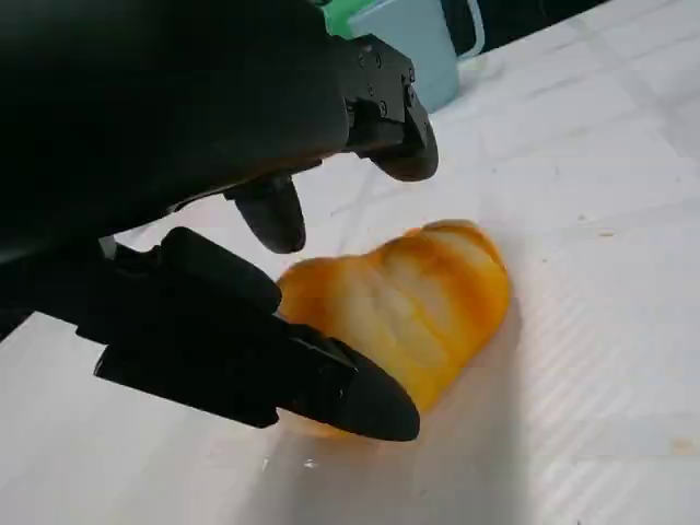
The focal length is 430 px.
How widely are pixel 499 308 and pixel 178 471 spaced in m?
0.130

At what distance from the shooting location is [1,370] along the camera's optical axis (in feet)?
1.068

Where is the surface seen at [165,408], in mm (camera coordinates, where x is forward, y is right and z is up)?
(195, -87, -66)

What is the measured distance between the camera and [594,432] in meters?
0.105

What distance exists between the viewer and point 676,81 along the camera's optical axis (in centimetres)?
22.7

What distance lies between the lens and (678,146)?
18.2cm

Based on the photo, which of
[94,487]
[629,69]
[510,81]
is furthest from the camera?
[510,81]

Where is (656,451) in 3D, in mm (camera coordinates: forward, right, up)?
(96, 68, -42)

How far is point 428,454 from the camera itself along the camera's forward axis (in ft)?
0.395

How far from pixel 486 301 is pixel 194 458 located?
0.399 feet

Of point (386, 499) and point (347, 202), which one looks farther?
point (347, 202)

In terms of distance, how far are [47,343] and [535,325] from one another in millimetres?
353

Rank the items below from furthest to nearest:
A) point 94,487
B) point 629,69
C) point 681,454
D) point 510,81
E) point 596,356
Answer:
point 510,81
point 629,69
point 94,487
point 596,356
point 681,454

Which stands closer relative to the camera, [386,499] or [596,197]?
[386,499]

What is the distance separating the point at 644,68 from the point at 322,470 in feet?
0.944

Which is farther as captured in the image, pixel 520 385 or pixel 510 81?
pixel 510 81

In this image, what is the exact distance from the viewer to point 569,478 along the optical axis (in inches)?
3.93

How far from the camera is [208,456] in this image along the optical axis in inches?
6.24

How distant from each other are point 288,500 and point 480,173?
0.189 m

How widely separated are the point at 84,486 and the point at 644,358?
0.210m

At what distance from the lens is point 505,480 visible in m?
0.106

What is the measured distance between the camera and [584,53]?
32.4cm

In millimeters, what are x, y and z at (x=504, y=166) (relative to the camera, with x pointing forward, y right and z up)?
(235, 81, 54)
